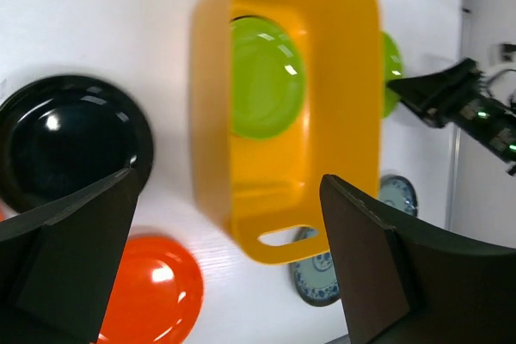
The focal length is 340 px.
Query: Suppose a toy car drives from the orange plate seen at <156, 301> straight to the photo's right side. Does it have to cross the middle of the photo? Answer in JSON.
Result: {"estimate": "yes"}
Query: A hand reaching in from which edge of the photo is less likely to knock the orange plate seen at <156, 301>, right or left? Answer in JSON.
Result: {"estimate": "right"}
